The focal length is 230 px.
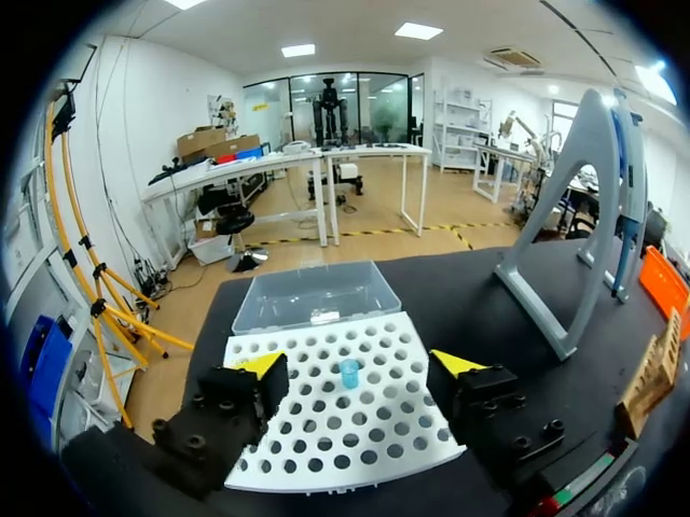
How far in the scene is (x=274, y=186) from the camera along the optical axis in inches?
134.36

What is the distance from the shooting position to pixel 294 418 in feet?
0.320

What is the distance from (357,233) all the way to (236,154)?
1225 mm

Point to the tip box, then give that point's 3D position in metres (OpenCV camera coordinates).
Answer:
(322, 431), at (-0.017, 0.080, 0.093)

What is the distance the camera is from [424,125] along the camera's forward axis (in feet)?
13.117

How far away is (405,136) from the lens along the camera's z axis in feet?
16.513

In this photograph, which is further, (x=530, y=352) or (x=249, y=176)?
(x=249, y=176)

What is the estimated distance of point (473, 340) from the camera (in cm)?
20.5

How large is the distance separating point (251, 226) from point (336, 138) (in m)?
1.511

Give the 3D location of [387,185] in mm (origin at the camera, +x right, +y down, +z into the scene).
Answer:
(442, -1216, 3134)

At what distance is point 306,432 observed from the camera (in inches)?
3.66

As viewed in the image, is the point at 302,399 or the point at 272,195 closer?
the point at 302,399

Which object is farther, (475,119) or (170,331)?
(475,119)

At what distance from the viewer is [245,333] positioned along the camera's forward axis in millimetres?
144

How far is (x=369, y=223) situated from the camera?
2.152m

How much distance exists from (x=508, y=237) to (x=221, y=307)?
2.384 meters

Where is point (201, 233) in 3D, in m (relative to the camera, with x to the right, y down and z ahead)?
(-1.268, -0.300, 1.536)

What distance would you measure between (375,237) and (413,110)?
4.674 meters
